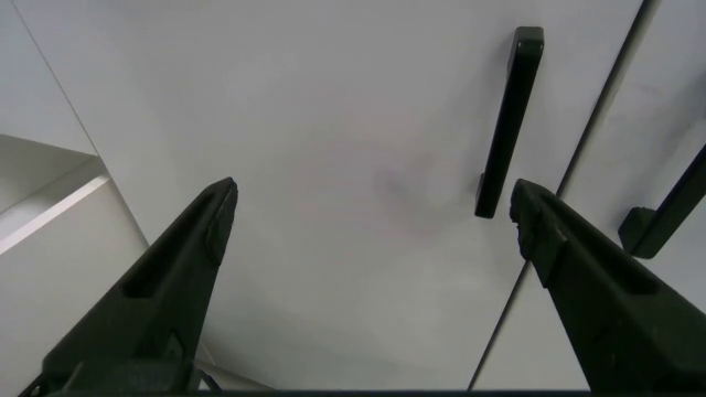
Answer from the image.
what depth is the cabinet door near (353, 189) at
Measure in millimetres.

254 mm

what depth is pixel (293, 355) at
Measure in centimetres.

45 cm

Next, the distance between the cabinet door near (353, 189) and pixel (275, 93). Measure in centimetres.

8 cm

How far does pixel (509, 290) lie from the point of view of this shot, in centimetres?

26 cm

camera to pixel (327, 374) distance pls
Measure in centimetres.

45 cm

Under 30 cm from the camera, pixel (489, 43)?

Yep

